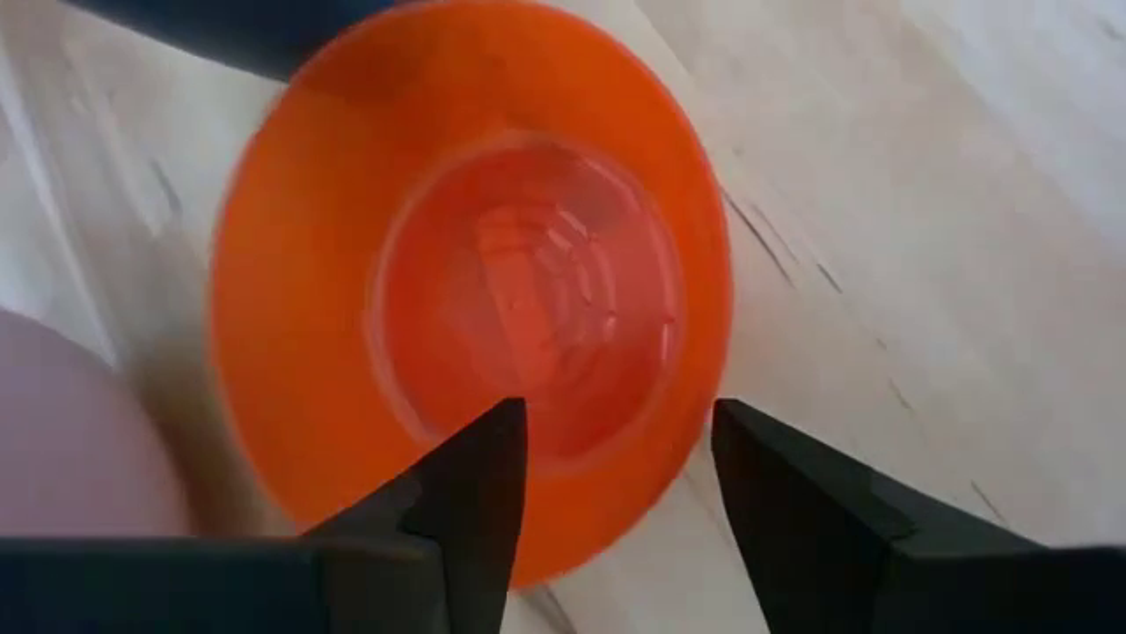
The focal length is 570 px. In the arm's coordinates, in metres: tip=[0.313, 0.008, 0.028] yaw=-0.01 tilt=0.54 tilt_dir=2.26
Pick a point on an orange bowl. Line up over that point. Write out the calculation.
Orange bowl: at (470, 238)
Spot straight below the gripper: (656, 403)
Offset right in the image ≈ -0.053 m
Offset up in the image ≈ 0.044 m
Image right, in the arm's axes = (cos(yaw), sin(yaw)) = (cos(-0.01), sin(-0.01)) = (1.000, -0.010)
Image up, in the arm's axes = (-sin(yaw), cos(yaw)) = (0.010, 1.000)
Move = offset right * image right + offset up * image up = -0.053 * (1.000, -0.010) + 0.044 * (0.010, 1.000) = (-0.053, 0.045) m
Goal = tip + move = (0.313, 0.008) + (-0.053, 0.045) = (0.260, 0.053) m
Length of the move = sqrt((-0.053)^2 + 0.045^2) = 0.070 m
Already lined up (within 0.02 m)? 0.070 >= 0.02, so no
